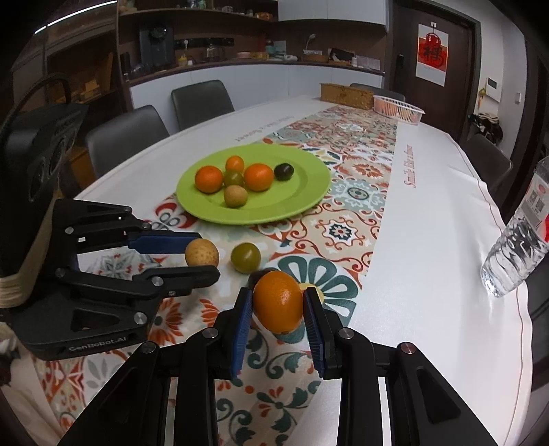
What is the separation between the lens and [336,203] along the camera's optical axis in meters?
0.27

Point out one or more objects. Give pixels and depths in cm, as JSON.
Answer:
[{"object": "green plate", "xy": [309, 187], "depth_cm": 26.7}, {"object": "tablecloth", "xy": [429, 240], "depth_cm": 21.7}, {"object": "green tomato", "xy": [245, 257], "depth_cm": 18.0}, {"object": "orange", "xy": [279, 301], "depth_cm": 11.0}]

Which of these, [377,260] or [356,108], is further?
[356,108]

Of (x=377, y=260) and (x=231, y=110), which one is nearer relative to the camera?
(x=377, y=260)

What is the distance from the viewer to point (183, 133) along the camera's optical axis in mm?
530

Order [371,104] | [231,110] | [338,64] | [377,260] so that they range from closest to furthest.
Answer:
[377,260] → [371,104] → [231,110] → [338,64]

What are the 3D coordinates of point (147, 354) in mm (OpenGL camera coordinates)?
(-50, -45, -59)

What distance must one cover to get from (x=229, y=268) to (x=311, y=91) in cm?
203.2

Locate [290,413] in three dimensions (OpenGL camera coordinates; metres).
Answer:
(0.009, -0.121, -0.107)

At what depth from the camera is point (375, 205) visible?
0.26m

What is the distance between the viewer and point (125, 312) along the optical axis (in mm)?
77

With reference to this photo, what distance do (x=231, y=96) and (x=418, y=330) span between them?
151.6cm

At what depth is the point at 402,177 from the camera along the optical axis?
0.33 meters

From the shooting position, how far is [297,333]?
0.496ft

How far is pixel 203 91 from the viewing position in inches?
36.34

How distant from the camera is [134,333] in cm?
7.3

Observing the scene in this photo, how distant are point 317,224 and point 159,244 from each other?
0.545 ft

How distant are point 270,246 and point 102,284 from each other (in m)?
0.16
